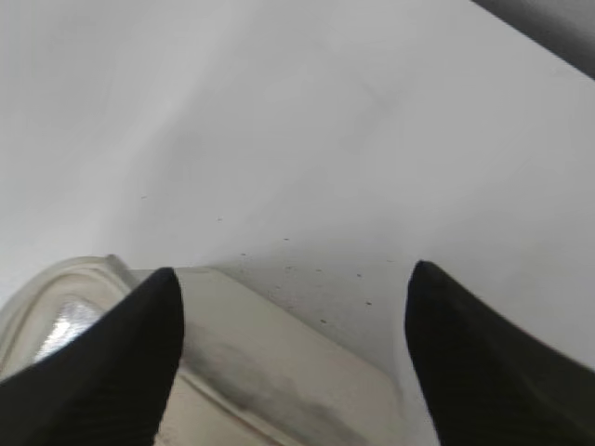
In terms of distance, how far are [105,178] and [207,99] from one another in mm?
96

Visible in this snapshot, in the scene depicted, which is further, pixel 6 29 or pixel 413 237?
pixel 6 29

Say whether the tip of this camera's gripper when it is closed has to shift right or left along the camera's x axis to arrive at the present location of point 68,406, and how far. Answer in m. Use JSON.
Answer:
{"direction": "left", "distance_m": 0.031}

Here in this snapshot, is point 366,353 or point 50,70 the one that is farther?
point 50,70

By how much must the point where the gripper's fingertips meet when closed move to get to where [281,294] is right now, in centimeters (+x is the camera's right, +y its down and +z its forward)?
(-1.1, 3.3, 18.0)

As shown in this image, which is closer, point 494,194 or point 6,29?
point 494,194

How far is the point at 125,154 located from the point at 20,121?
9.6 centimetres

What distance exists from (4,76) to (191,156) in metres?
0.177

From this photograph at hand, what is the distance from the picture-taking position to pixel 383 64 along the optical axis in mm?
304

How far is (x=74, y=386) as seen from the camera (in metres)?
0.070

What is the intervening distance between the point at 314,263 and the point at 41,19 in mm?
293

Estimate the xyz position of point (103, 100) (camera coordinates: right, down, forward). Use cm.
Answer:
(-14.7, -7.9, 34.5)

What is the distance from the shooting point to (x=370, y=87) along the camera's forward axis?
304 mm

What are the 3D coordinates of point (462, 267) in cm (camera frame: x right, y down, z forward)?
(9.9, 3.7, 27.9)

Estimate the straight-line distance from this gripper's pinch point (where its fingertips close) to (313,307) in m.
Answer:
0.179

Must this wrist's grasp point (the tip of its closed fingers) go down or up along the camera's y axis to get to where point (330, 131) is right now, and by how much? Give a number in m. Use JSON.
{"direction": "up", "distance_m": 0.076}

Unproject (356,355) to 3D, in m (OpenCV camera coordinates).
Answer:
(0.036, 0.093, 0.286)

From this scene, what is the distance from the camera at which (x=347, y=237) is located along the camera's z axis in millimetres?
295

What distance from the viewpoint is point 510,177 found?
0.280 metres

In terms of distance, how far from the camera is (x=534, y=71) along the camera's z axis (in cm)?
28.5

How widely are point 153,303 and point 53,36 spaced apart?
13.64 inches

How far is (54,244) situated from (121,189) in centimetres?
6.6

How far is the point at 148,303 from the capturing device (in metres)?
0.097

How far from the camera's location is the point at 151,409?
0.320 ft

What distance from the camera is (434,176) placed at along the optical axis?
28.9cm
